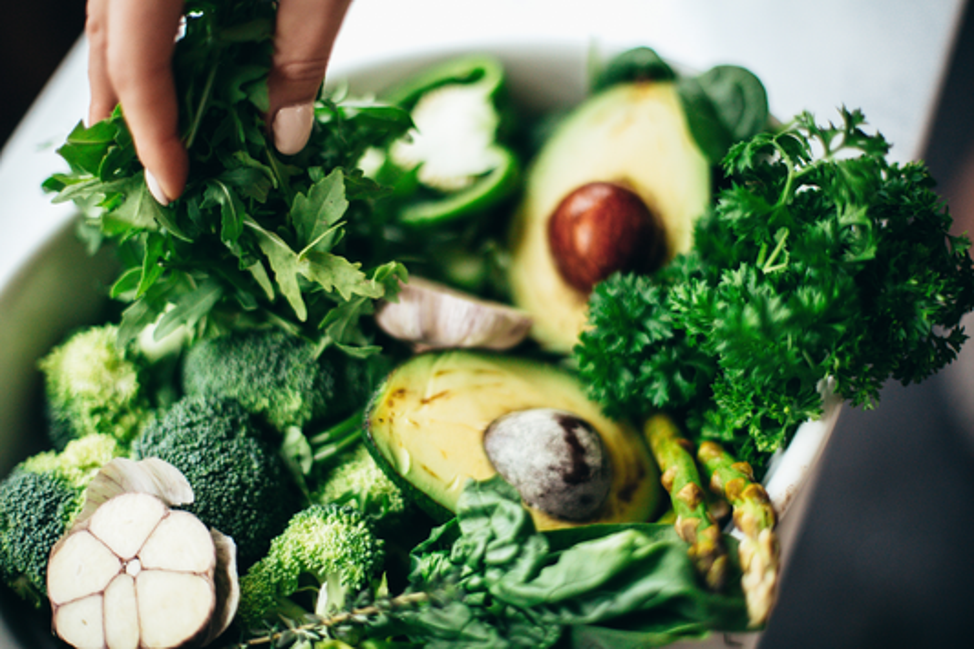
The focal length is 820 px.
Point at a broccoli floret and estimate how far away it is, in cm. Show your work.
Position in the image: (225, 468)
Edges: (172, 406), (278, 532)
Size in the image = sqrt((278 - 172)**2 + (532 - 406)**2) = 165 px
Real size ~ 5.4 cm
Distance = focal length * real size / size in the image = 820 * 5.4 / 165 = 26.8 cm
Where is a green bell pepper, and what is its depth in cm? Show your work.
Position in the image: (450, 145)
Edges: (430, 225), (474, 57)
Size in the image = sqrt((474 - 430)**2 + (225 - 57)**2) = 174 px
Real size ~ 7.1 cm
Distance = focal length * real size / size in the image = 820 * 7.1 / 174 = 33.5 cm
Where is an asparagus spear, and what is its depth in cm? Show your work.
Position in the image: (748, 525)
Edges: (719, 445), (766, 620)
Size in the image = sqrt((766 - 719)**2 + (620 - 445)**2) = 181 px
Real size ~ 5.0 cm
Distance = focal length * real size / size in the image = 820 * 5.0 / 181 = 22.7 cm
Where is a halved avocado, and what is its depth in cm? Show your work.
Position in the image: (465, 410)
Edges: (370, 406), (655, 465)
Size in the image = sqrt((655 - 370)**2 + (465 - 406)**2) = 291 px
Real size ~ 9.8 cm
Distance = focal length * real size / size in the image = 820 * 9.8 / 291 = 27.6 cm
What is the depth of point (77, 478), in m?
0.26
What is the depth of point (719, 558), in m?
0.22
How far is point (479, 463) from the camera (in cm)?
26.8
